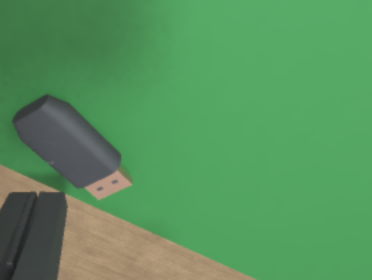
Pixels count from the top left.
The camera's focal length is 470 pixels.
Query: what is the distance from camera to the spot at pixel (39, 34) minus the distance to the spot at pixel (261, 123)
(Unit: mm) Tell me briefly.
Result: Approximately -22 millimeters.
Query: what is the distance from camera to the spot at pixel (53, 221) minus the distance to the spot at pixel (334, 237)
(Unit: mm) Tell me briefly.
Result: Approximately -54 millimeters.
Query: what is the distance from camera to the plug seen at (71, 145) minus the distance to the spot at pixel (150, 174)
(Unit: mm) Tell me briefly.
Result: Approximately -21 millimeters.
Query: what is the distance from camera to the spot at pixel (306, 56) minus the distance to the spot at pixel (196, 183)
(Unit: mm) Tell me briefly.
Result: Approximately -35 millimeters.
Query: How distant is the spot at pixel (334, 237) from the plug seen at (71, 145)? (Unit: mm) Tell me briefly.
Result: About 108 millimeters apart.
